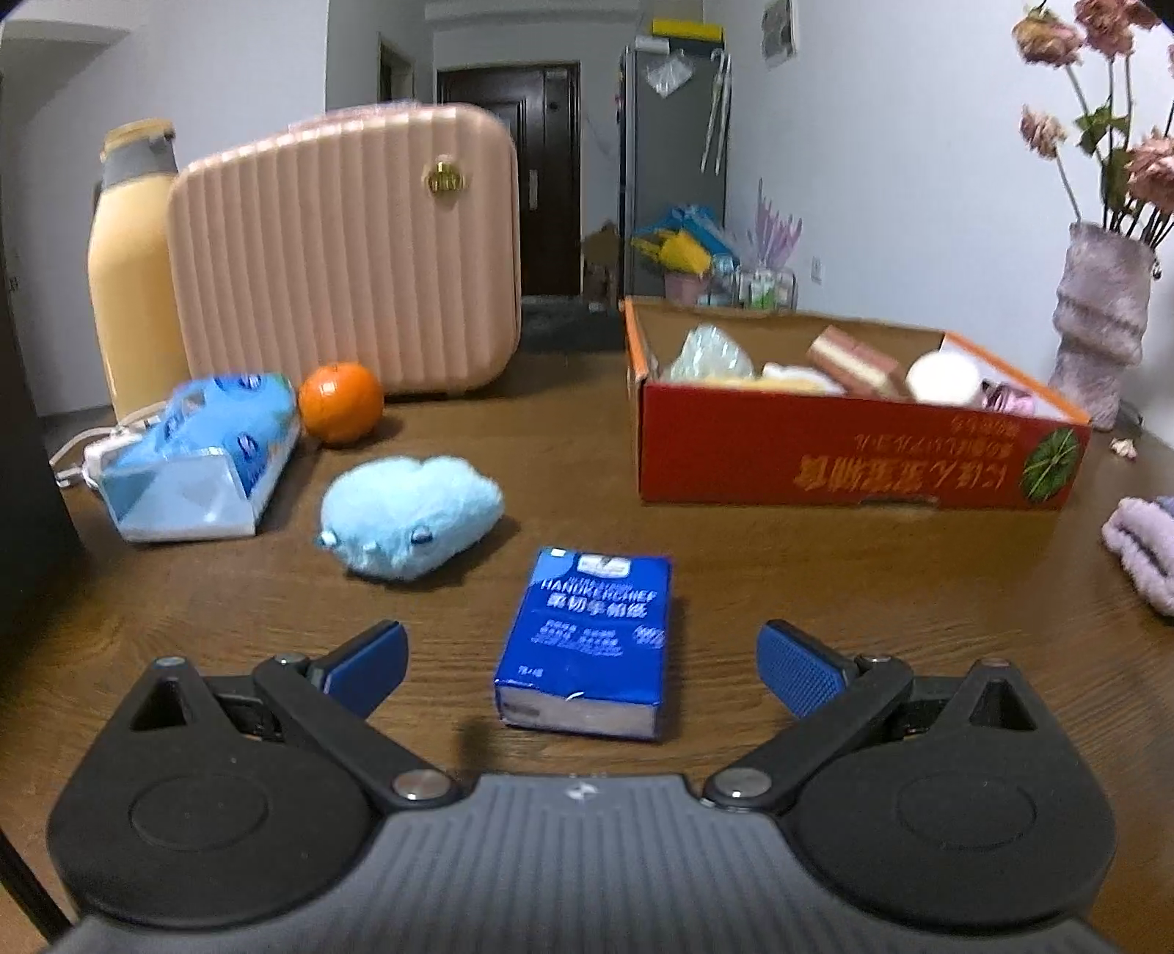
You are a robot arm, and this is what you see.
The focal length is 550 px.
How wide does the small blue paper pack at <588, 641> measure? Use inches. roughly 2.1 in
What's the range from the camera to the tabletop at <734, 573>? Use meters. roughly 0.245 m
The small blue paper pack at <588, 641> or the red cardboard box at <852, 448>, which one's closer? the small blue paper pack
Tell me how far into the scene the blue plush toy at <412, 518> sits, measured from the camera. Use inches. roughly 8.9 in
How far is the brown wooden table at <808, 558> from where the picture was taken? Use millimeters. roughly 252 mm
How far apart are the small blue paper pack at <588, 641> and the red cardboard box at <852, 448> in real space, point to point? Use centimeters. roughly 18.5 cm
